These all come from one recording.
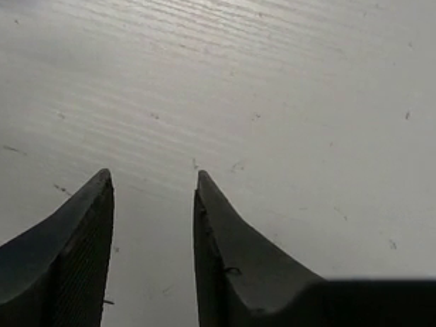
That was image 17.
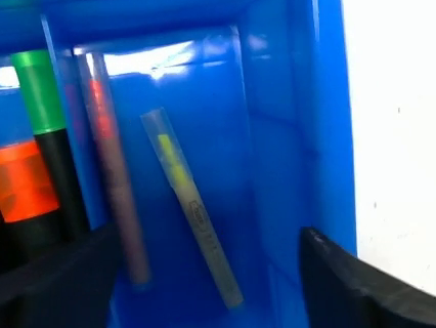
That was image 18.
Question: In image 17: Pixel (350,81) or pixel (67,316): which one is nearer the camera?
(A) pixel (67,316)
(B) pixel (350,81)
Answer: (A) pixel (67,316)

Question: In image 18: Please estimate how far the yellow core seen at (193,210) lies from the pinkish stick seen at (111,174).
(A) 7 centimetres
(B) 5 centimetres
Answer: (B) 5 centimetres

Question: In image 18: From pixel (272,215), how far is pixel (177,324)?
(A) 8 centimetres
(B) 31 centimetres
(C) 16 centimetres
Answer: (A) 8 centimetres

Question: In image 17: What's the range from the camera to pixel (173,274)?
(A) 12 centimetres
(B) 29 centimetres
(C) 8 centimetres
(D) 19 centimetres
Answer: (B) 29 centimetres

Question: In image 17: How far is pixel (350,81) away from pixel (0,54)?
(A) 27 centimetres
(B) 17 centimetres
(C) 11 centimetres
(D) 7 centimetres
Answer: (B) 17 centimetres

